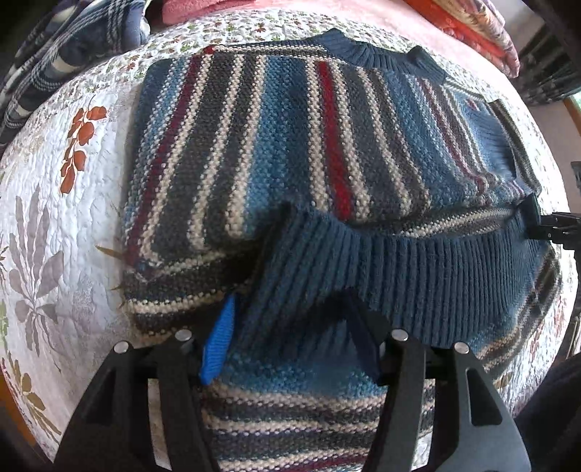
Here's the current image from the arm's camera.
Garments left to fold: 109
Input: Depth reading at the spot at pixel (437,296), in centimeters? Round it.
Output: approximately 12 cm
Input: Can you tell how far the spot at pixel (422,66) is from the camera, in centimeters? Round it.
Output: approximately 19 cm
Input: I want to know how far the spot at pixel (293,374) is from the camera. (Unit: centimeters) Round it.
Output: approximately 10 cm
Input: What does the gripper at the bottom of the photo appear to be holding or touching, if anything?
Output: Dark blue ribbed knit fabric
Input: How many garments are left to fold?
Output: 109 garments
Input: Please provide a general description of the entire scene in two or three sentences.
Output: A striped knit garment in blue, dark grey, cream and dark red lies on a pale surface patterned with leaves, with a dark blue ribbed section folded across it. Black gripper parts are visible at the bottom of the photo and at the right edge. Other fabrics, including striped and pink ones, are partly visible near the top.
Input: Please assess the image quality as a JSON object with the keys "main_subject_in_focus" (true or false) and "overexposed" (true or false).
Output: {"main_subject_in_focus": true, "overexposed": false}
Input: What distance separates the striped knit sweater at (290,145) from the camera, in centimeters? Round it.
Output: approximately 13 cm
